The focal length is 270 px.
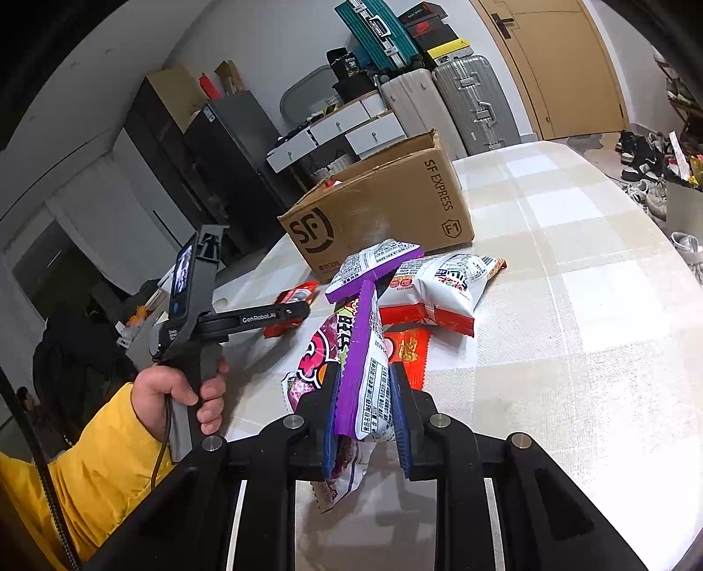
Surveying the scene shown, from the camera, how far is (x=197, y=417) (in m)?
0.203

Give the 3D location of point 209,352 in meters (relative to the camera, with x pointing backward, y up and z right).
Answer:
(-0.224, -0.047, -0.147)

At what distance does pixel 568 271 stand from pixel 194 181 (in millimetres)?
2928

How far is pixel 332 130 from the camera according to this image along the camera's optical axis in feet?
4.980

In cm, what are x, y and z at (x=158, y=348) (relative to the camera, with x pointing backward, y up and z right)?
(-17.4, -3.7, -17.0)

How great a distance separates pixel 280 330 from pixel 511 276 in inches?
10.41

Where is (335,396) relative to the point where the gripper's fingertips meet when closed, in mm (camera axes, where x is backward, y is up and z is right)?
(38, 4, -11)

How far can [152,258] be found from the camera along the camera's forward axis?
266.0 cm

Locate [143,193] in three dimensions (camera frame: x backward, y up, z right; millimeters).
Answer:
(-2308, 1370, -2748)

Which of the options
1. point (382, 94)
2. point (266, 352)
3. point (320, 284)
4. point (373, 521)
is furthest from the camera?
point (382, 94)

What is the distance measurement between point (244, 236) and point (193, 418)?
267.5 centimetres

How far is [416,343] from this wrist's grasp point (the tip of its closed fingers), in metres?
0.081

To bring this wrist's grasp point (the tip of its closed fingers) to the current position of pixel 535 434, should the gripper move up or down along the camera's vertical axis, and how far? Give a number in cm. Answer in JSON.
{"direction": "down", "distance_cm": 3.8}

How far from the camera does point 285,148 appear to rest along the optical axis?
1652 millimetres

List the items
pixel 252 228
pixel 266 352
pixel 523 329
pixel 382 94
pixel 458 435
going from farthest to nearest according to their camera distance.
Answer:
pixel 252 228 → pixel 382 94 → pixel 266 352 → pixel 523 329 → pixel 458 435

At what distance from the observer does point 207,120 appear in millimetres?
1515

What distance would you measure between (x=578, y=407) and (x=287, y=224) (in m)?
0.335

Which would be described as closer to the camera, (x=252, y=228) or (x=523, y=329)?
(x=523, y=329)

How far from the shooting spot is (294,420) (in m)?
0.073

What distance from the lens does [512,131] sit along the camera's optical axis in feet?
4.001

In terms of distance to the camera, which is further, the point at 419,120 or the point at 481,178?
the point at 419,120

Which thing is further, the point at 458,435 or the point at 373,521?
the point at 373,521

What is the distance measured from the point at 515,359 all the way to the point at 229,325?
0.231m

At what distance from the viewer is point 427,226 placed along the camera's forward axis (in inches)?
10.37

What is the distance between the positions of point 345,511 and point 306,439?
0.119m

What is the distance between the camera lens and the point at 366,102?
4.448 ft

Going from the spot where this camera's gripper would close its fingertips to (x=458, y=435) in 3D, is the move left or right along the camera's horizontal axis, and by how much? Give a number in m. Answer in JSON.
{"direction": "right", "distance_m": 0.025}
